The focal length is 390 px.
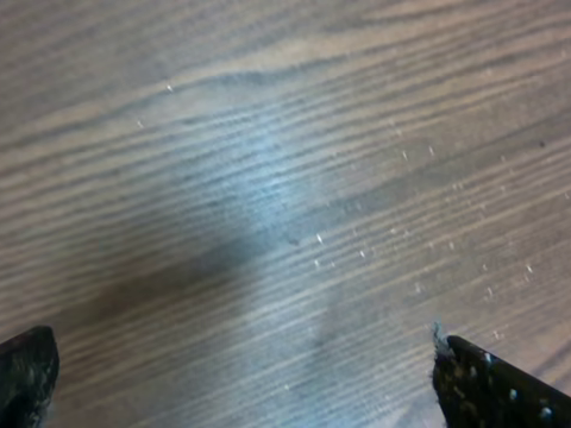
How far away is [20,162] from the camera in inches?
5.60

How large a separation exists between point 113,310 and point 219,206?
0.191 ft

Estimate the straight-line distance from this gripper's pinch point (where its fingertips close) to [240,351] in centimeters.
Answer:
6.4

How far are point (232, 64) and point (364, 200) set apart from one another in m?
0.081

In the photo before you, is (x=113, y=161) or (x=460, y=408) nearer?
(x=460, y=408)

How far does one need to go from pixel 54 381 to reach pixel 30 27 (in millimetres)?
138

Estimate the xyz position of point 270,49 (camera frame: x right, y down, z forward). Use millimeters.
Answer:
(-7, -71, 166)

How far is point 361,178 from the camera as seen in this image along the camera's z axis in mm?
170

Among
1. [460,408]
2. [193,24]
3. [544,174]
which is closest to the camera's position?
[460,408]

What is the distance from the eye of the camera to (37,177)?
143mm

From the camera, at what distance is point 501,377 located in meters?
0.077

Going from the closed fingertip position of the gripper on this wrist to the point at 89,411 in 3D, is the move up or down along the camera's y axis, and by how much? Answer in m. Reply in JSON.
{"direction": "down", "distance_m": 0.042}

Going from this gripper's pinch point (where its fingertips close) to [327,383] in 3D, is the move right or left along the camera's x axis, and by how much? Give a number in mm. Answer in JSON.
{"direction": "right", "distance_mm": 26}

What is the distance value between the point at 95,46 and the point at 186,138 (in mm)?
53

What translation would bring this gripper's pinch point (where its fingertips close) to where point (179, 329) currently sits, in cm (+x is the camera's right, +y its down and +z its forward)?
(-3.3, 1.2, 5.5)

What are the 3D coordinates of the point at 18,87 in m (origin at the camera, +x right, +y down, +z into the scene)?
(-0.106, -0.051, 0.144)

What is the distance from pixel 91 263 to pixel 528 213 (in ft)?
0.629

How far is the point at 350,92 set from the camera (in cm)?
17.2

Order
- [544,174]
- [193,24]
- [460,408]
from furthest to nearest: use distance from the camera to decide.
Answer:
1. [544,174]
2. [193,24]
3. [460,408]

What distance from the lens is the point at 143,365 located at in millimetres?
146

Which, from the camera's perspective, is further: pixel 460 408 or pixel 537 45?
pixel 537 45

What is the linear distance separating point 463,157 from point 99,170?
0.516 ft

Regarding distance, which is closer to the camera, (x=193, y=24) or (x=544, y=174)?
(x=193, y=24)

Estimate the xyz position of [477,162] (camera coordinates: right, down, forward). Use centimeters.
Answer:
(8.6, -2.3, 18.2)

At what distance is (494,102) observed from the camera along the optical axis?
18.6 cm

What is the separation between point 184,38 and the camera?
159 mm

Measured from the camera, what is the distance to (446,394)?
9.5 centimetres
